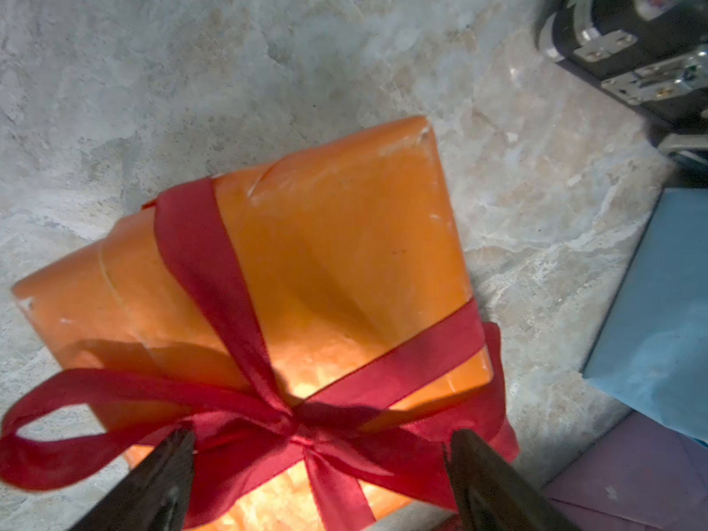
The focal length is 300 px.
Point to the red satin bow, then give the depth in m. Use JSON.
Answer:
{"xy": [270, 415], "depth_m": 0.093}

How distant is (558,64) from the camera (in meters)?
0.185

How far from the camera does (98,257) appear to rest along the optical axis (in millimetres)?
79

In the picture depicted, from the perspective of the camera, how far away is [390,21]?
16.2 centimetres

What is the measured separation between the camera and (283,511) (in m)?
0.110

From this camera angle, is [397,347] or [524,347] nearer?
[397,347]

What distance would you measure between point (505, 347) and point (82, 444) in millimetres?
240

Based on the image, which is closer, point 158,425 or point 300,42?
point 158,425

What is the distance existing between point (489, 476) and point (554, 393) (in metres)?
0.216

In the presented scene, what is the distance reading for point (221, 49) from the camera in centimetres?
14.2

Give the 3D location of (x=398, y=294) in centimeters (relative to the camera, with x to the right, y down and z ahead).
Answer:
(1.5, 1.0, 10.6)

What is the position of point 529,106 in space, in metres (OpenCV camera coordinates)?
(0.103, -0.088, 0.193)

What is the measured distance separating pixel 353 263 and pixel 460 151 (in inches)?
4.96

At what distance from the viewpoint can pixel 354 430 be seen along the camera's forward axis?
0.108 meters

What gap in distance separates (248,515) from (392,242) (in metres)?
0.109

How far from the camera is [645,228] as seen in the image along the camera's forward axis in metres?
0.233

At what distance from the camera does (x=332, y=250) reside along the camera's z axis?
96mm

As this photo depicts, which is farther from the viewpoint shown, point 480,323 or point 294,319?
point 480,323

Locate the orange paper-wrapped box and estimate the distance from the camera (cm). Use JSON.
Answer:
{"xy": [341, 256], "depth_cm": 9.7}
